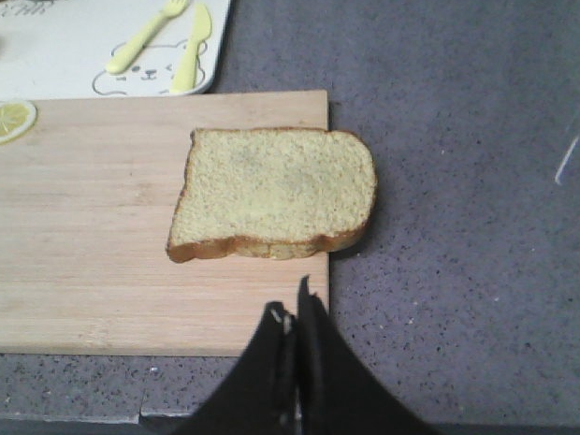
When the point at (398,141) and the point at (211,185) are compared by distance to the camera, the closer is the point at (211,185).
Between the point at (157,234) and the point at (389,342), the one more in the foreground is the point at (389,342).
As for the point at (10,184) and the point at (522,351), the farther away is the point at (10,184).
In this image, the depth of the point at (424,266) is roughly 318 millimetres.
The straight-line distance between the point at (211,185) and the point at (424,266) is 160 millimetres.
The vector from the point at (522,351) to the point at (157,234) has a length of 250 millimetres.
